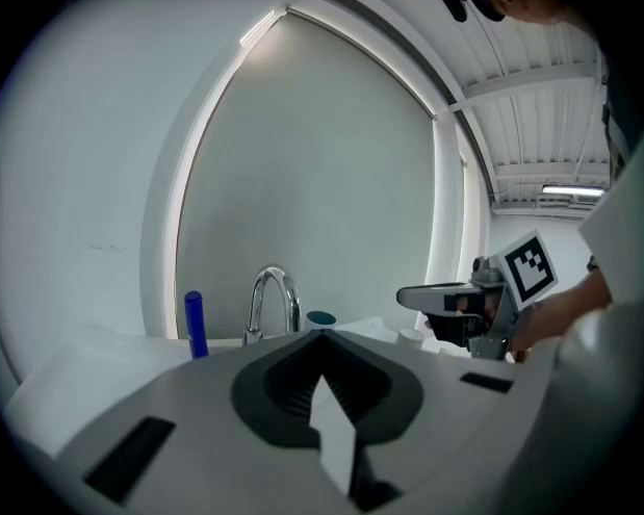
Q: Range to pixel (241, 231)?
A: about 444 mm
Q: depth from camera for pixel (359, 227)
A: about 673 mm
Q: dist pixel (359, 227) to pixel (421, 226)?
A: about 594 mm
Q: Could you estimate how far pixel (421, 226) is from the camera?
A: about 957 mm
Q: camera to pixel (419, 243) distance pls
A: about 961 mm
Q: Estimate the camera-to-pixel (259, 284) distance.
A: about 264 mm
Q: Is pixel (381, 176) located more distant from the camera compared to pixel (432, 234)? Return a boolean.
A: false
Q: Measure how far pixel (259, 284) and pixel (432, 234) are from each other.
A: about 1267 mm
